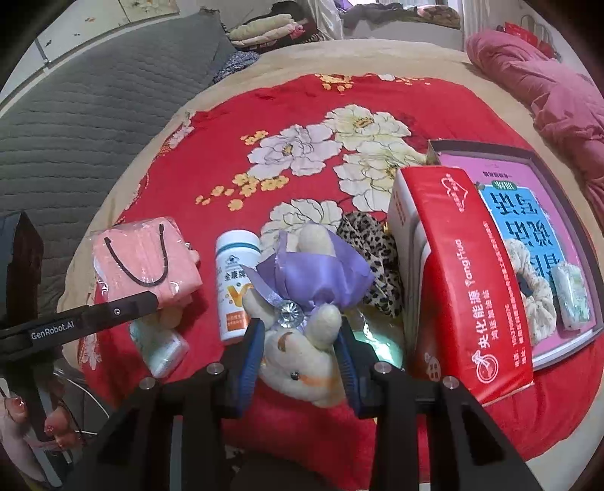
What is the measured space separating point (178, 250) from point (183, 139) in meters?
0.491

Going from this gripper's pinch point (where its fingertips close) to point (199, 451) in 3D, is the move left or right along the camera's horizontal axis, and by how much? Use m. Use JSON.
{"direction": "left", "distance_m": 0.027}

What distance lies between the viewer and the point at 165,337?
0.203m

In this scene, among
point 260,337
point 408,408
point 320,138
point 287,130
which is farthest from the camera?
point 287,130

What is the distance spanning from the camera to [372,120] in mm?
346

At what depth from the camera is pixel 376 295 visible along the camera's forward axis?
0.509 feet

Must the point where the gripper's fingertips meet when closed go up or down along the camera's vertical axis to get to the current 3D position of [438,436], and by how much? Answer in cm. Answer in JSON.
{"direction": "down", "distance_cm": 2.1}

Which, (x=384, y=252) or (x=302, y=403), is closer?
(x=302, y=403)

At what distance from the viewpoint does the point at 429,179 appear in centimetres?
14.9

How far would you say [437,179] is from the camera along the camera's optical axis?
0.148 m

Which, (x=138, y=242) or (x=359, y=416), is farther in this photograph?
(x=138, y=242)

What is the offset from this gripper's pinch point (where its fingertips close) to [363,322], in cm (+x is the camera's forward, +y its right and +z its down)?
(3.6, 4.7, 0.8)

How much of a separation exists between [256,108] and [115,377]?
2.021 ft

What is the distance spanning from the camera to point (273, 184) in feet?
1.034

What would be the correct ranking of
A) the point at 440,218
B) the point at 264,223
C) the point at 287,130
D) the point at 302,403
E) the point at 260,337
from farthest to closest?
the point at 287,130
the point at 264,223
the point at 302,403
the point at 440,218
the point at 260,337

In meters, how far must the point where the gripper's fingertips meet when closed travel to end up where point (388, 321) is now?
0.077

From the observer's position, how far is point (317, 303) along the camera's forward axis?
112mm

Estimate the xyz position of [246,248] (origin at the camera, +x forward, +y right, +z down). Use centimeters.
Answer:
(22.2, -5.2, -1.5)

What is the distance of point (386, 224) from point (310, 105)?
1.188ft

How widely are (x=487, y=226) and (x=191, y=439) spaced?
0.194m

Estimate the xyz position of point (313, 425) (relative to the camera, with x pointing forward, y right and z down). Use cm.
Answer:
(15.2, 1.1, 12.8)

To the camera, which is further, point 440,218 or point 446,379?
point 440,218

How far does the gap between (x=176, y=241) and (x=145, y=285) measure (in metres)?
0.055

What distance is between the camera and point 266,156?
35.9cm

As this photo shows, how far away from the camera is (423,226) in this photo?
135 millimetres

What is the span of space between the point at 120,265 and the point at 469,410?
24.6 centimetres

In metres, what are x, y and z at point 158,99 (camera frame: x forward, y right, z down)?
(0.657, -0.597, -0.694)
